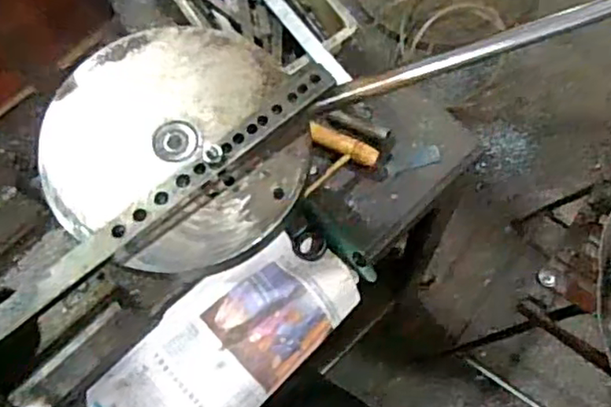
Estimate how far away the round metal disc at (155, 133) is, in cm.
45.1
